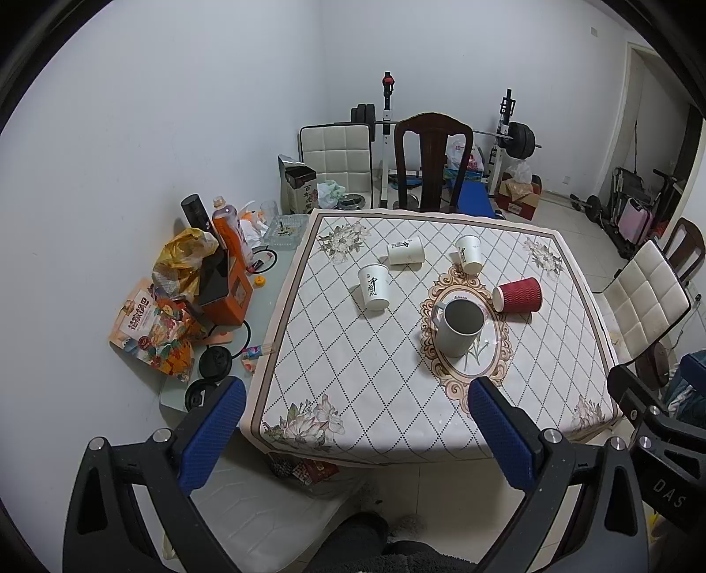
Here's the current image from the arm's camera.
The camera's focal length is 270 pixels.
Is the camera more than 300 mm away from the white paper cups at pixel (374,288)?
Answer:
yep
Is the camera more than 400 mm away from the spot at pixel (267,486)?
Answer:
yep
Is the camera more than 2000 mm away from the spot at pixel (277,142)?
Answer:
nope
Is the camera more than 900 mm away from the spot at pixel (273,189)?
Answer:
yep
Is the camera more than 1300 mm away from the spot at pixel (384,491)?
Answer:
nope
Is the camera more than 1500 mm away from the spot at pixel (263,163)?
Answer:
nope
